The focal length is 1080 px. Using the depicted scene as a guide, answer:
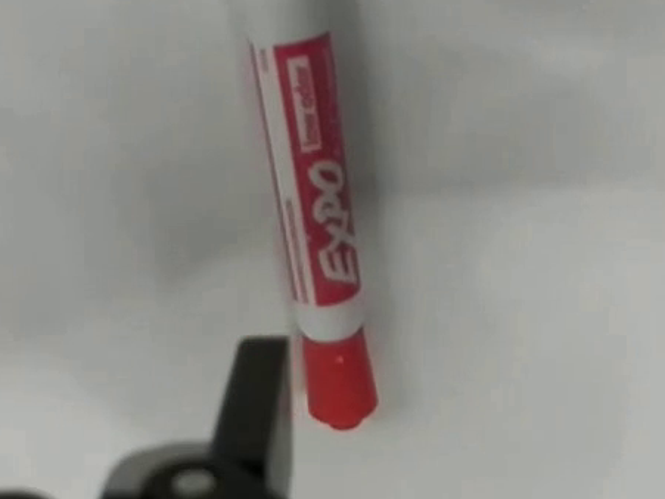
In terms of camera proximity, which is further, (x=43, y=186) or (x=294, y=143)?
(x=43, y=186)

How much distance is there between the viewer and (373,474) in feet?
1.04

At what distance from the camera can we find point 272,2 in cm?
24.6

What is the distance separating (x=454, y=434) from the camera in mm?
310

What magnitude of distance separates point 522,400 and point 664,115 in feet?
0.29

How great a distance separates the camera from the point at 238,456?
0.12m

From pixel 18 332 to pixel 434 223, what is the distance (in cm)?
11.5

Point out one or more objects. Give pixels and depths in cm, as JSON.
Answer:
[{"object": "marker", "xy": [316, 180], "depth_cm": 25.4}]

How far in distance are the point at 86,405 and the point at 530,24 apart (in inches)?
6.21

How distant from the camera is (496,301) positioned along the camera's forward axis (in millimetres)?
292

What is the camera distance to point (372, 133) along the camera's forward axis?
0.27 m

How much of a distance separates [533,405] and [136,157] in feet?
0.43

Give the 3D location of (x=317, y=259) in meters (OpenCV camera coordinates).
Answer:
(-0.003, 0.002, 0.262)

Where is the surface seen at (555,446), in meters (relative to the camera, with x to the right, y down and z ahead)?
(0.065, 0.058, 0.314)

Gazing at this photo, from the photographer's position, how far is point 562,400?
0.31 meters

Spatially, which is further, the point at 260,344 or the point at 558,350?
the point at 558,350

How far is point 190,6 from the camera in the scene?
25.7cm

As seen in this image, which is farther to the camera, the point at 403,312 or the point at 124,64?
the point at 403,312
